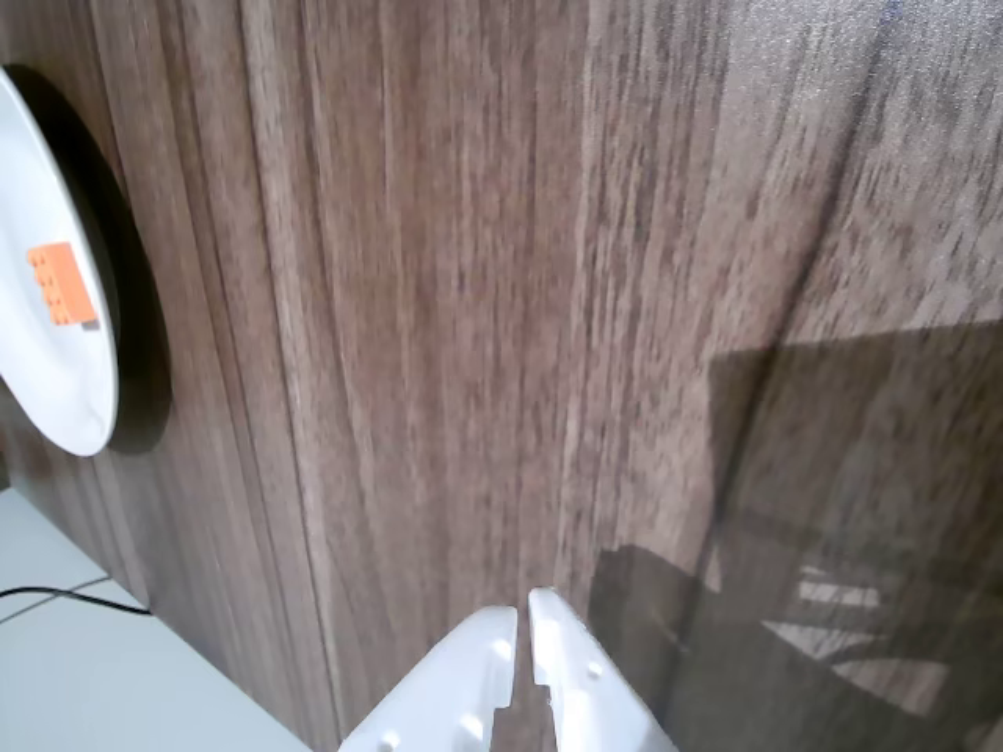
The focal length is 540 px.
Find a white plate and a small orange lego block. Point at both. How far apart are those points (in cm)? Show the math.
White plate: pixel (80, 400), depth ≈ 28.8 cm
Small orange lego block: pixel (61, 285), depth ≈ 24.0 cm
Difference in the image plane ≈ 5.5 cm
Depth difference = 28.8 − 24.0 = 4.8 cm
Distance = √(difference in the image plane² + depth difference²) = √(5.5² + 4.8²) = 7.3 cm
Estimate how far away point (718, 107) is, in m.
0.093
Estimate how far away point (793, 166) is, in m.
0.089
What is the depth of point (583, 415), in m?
0.127
